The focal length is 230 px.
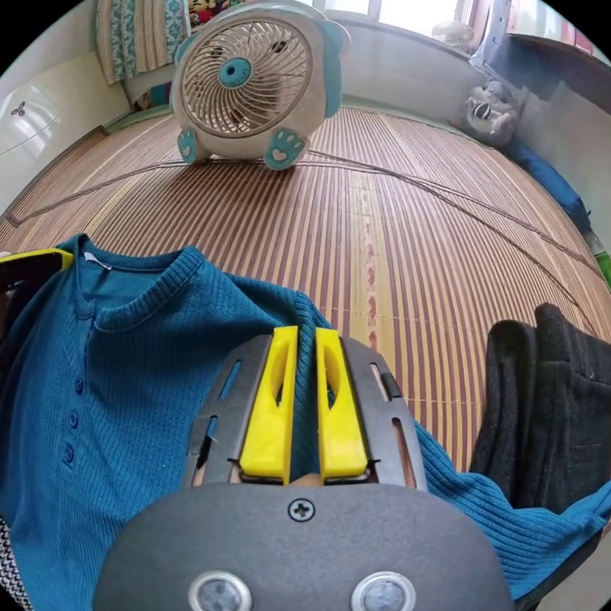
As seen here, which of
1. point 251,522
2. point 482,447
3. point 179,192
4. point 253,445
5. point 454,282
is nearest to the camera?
point 251,522

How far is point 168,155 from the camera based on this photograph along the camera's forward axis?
36.2 centimetres

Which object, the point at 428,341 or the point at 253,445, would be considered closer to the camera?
the point at 253,445

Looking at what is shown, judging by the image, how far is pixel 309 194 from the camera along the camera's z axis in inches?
10.87

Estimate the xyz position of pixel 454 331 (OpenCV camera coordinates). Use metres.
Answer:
(0.131, 0.020, 0.176)

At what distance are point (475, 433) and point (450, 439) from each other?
0.083ft

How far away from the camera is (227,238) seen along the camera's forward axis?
231mm

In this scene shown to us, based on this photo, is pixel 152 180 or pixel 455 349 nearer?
pixel 455 349

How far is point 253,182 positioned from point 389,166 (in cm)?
23.0

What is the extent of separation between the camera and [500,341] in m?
0.154

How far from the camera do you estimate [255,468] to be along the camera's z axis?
0.054 meters

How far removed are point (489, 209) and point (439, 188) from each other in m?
0.105

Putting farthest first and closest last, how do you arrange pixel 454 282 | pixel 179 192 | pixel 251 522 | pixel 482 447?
pixel 179 192 > pixel 454 282 > pixel 482 447 > pixel 251 522

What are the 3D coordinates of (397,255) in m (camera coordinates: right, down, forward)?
(0.093, -0.053, 0.222)

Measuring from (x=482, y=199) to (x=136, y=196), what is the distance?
590mm

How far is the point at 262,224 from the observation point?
0.797 ft

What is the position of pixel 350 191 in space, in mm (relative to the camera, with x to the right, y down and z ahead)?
(58, -153, 285)

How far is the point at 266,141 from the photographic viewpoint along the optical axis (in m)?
0.275

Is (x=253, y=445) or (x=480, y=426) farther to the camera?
(x=480, y=426)

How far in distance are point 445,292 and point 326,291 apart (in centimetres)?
11.8

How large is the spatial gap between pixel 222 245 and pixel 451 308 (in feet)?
0.765

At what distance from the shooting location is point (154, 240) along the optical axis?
0.751 feet

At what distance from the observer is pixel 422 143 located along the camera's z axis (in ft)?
1.558
